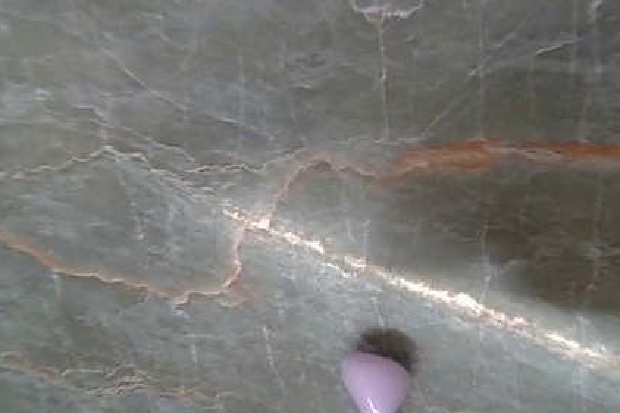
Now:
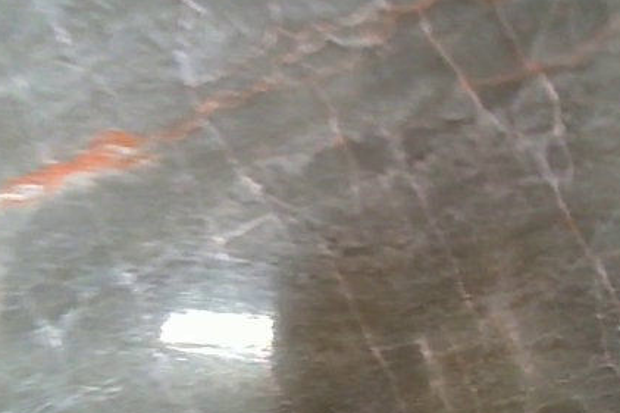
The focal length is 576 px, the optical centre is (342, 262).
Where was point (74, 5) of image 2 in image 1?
out of view
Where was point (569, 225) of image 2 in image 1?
out of view
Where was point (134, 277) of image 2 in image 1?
[601, 253]
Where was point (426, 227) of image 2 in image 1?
out of view
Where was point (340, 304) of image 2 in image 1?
out of view
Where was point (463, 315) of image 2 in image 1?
out of view
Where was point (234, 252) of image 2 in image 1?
out of view
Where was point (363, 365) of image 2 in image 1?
out of view
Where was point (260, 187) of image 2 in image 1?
out of view
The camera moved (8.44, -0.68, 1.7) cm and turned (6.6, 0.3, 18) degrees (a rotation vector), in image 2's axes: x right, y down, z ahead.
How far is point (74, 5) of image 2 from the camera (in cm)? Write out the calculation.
Same point in image 1: out of view, so can't triangulate
Estimated depth ≈ 8.3 cm
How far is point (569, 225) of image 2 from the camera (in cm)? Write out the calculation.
Same point in image 1: out of view, so can't triangulate
Estimated depth ≈ 7.8 cm
